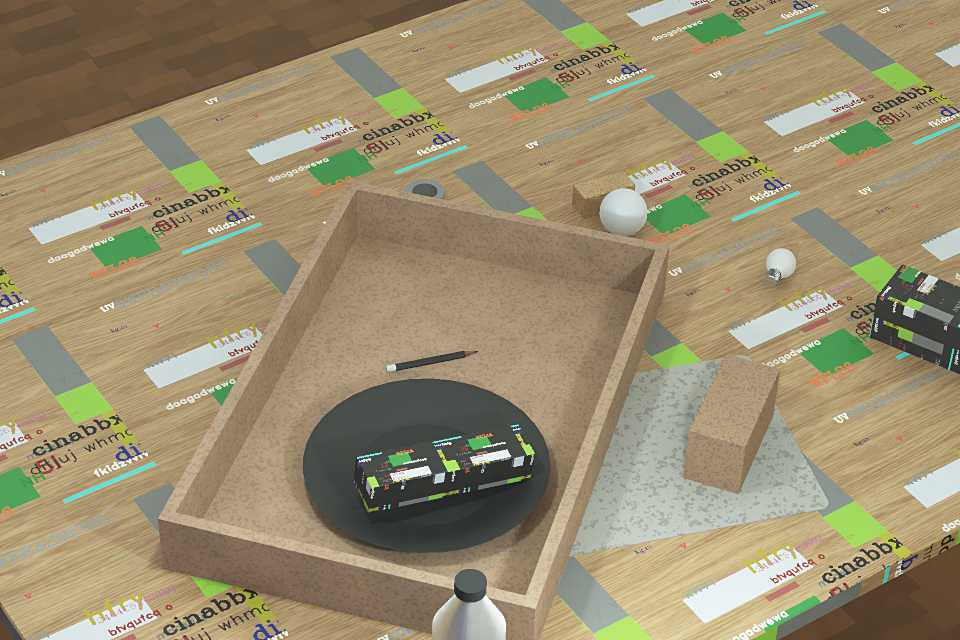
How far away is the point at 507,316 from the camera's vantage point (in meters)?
2.604

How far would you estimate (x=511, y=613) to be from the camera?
85.66 inches

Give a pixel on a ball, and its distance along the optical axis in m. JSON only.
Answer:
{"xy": [623, 212], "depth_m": 2.689}

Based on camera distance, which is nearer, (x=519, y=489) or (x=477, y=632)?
(x=477, y=632)

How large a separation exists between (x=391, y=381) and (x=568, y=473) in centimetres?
24.5

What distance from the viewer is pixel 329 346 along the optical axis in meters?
2.556

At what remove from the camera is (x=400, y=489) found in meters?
2.307

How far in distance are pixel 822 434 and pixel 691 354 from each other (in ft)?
0.625

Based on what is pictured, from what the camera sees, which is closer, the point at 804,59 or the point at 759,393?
the point at 759,393

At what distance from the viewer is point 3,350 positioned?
2540 millimetres

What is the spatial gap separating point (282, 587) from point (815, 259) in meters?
0.840

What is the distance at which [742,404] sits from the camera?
2.392 meters

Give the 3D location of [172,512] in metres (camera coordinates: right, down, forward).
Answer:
(-0.315, 0.197, 2.248)

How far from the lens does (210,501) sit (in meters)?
2.354

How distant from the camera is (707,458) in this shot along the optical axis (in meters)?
2.376

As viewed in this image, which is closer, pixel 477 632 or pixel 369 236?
pixel 477 632

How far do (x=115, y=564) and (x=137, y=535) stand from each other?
4.6 cm

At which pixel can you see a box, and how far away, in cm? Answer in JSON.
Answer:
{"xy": [731, 423], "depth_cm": 236.9}

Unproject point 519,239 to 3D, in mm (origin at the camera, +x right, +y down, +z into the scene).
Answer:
(48, -97, 2642)
